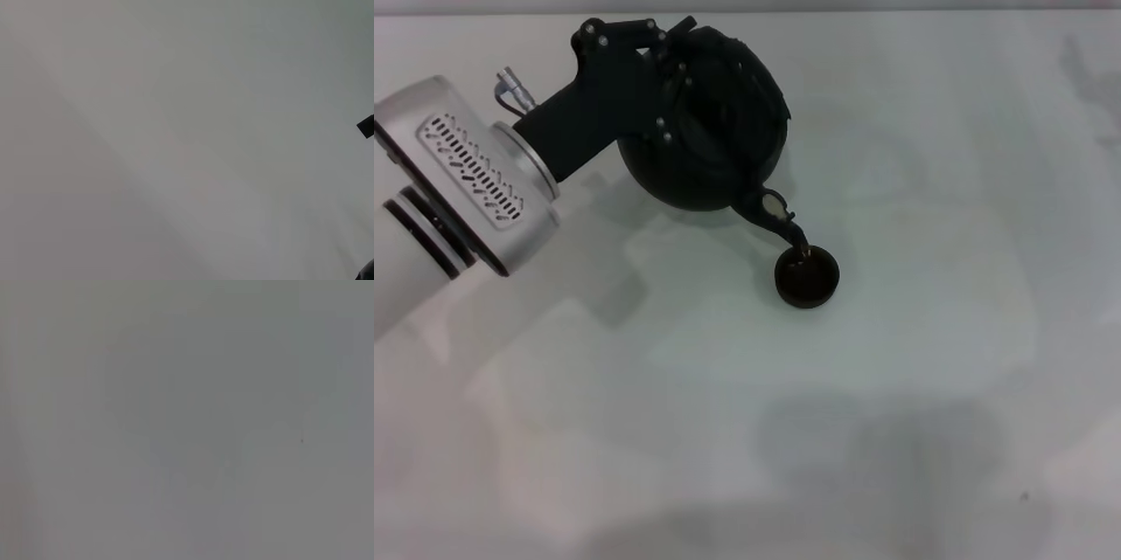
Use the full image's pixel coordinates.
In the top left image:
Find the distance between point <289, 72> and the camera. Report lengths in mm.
527

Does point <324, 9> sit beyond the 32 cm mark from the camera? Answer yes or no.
Yes.

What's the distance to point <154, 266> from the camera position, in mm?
379

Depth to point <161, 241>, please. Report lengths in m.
0.391

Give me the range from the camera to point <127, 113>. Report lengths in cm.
41.9

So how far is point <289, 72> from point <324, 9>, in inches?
5.2

